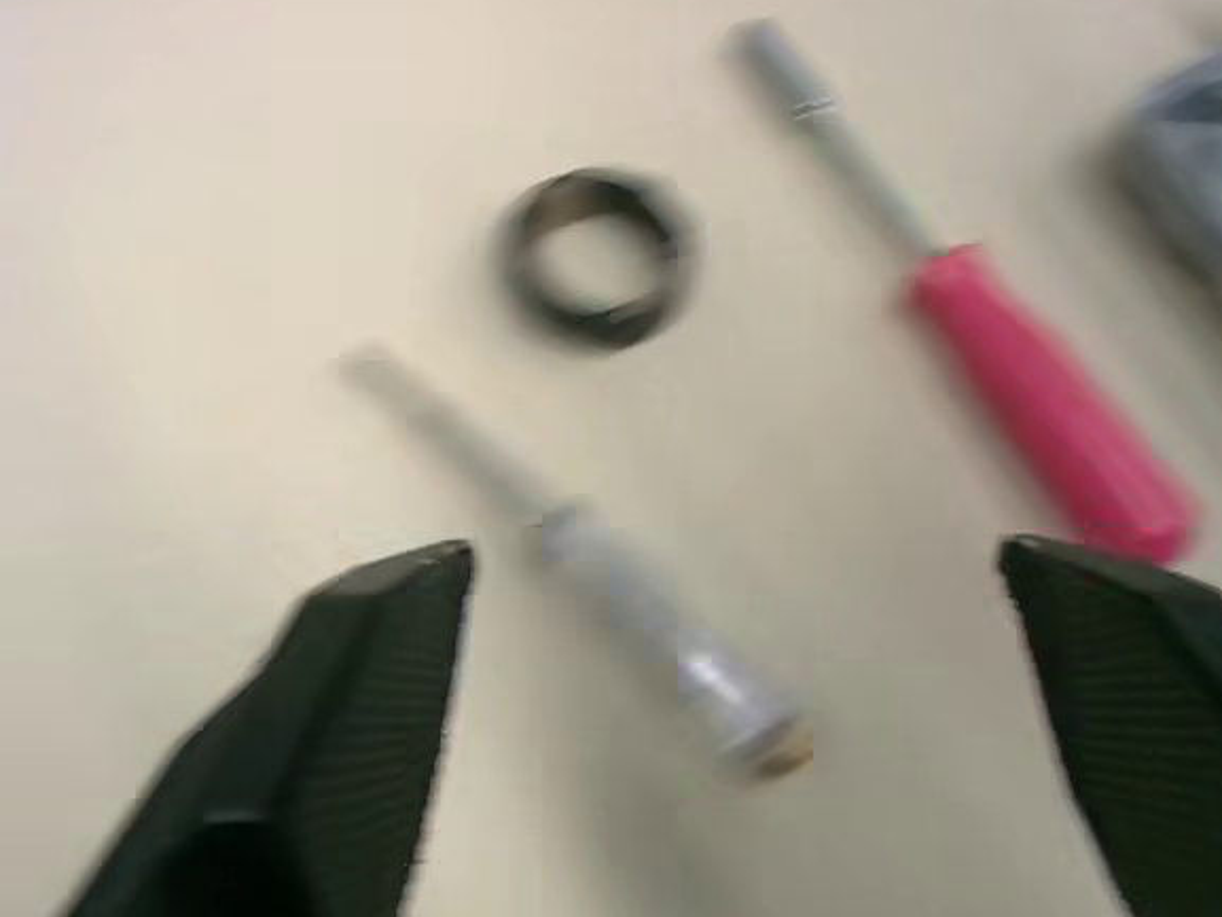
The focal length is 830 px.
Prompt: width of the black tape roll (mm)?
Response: 43 millimetres

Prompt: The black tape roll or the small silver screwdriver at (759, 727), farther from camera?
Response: The black tape roll

